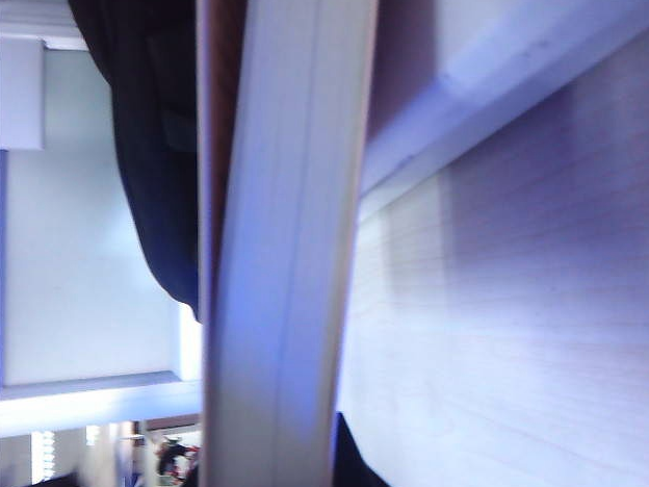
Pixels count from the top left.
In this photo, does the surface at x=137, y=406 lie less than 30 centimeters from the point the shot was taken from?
no
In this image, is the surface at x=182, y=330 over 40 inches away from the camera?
no
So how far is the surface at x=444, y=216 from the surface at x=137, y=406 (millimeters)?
651 millimeters
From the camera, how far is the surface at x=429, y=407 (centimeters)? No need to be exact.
24 centimeters
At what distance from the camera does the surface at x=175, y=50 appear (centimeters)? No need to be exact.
32 centimeters
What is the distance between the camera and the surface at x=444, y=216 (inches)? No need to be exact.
8 inches
